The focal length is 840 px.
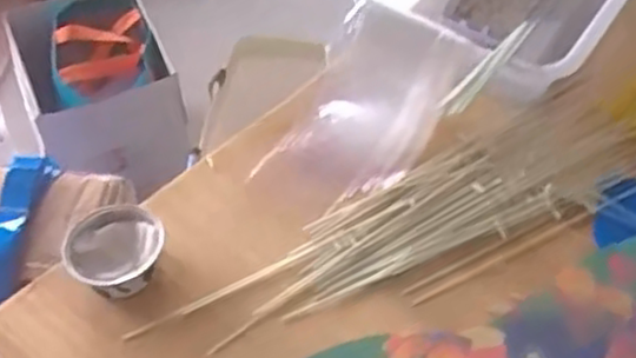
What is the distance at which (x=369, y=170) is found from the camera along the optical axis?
81.5 centimetres

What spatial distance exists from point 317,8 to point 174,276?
125.8 cm

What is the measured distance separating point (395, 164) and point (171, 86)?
1.926ft

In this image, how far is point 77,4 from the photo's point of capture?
1427 mm

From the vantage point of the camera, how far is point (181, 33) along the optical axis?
1837mm

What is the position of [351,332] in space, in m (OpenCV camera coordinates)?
(0.028, 0.129, 0.708)

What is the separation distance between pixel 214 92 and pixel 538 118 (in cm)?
58.7

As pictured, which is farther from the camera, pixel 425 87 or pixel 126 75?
pixel 126 75

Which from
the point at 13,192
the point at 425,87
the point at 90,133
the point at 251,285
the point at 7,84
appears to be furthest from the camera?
the point at 7,84

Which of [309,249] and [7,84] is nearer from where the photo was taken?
[309,249]

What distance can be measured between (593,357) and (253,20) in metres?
1.36

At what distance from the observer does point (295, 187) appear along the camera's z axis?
0.81 m

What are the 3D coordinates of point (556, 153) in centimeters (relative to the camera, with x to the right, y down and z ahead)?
(23.3, -2.5, 82.0)

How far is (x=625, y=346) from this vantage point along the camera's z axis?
0.69 metres

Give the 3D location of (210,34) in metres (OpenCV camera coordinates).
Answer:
(-0.234, -0.314, 1.850)

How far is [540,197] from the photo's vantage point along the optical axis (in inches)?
31.05

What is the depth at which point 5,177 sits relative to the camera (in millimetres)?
1074

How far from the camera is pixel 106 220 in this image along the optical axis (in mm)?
749

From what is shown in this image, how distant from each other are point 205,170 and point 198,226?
0.230 ft

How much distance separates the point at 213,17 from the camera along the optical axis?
6.149ft

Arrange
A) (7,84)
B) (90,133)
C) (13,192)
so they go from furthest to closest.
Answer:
(7,84) > (90,133) > (13,192)

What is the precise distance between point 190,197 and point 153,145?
0.60 meters

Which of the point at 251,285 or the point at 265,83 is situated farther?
the point at 265,83
